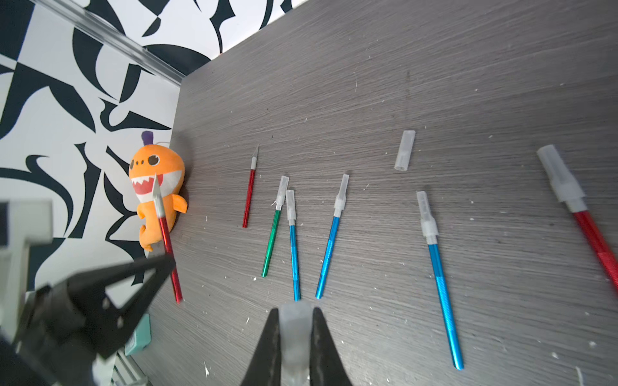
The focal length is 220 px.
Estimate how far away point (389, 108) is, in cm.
26.0
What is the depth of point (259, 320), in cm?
32.0
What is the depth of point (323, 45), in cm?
34.8
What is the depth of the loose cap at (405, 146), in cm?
24.1
